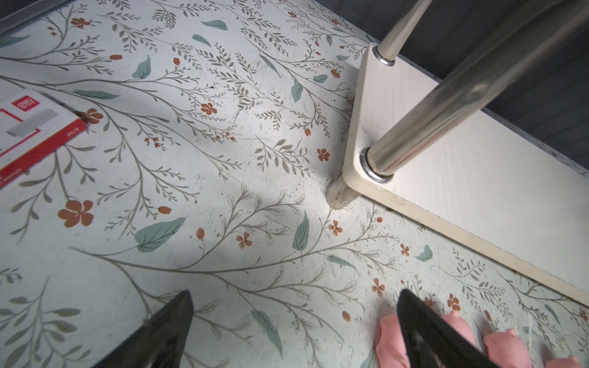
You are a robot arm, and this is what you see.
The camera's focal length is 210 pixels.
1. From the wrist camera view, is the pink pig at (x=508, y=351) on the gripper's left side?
no
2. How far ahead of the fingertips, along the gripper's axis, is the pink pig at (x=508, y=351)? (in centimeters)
3.9
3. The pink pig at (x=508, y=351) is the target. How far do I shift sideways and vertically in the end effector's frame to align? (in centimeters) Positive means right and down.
19.4, 12.2
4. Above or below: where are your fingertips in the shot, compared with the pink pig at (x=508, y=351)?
above
